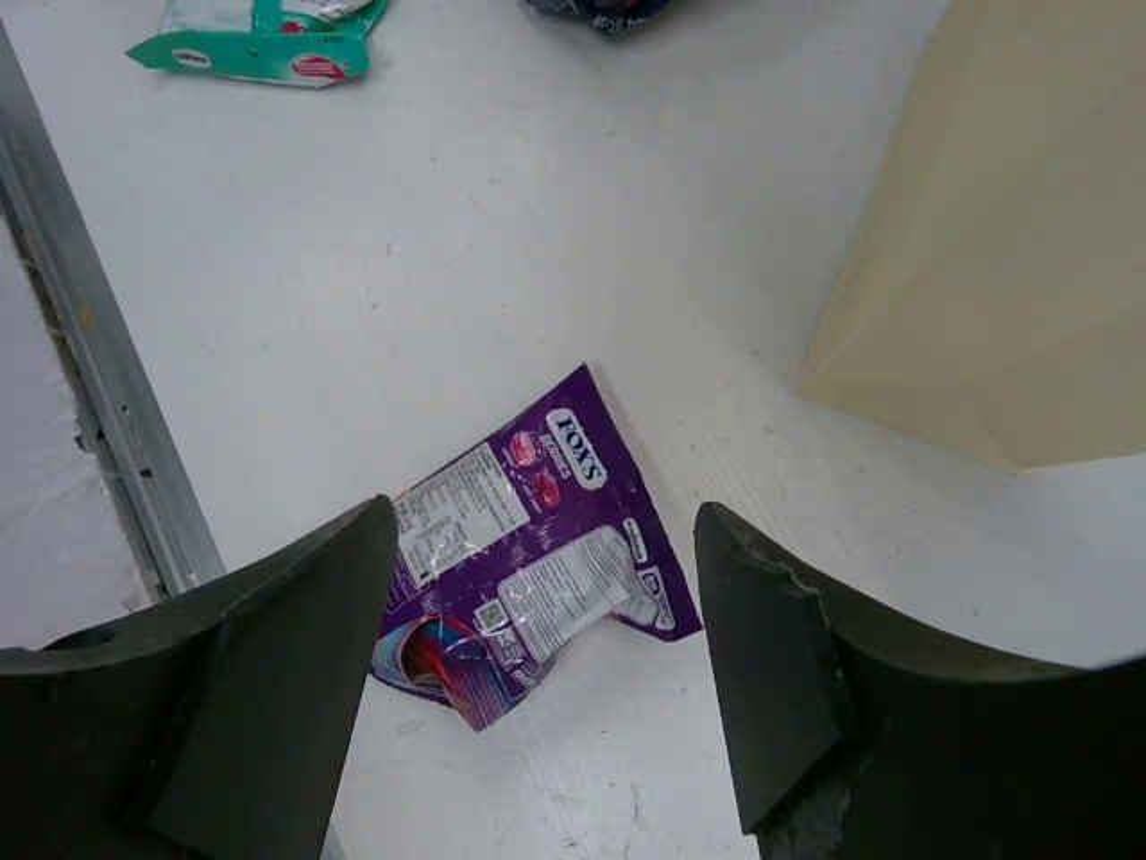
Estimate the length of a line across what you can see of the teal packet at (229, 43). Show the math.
True span: about 13.2 cm
Edge pixels: (138, 43), (366, 43)
Apparent span = 366 - 138 = 228 px
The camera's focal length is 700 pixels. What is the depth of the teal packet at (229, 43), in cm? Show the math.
Depth = focal length * true span / apparent span = 700 * 13.2 / 228 = 40.5 cm
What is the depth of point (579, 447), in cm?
34.1
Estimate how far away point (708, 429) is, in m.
0.351
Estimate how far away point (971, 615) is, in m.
0.324
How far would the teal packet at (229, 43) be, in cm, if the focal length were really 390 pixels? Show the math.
Depth = focal length * true span / apparent span = 390 * 13.2 / 228 = 22.6 cm
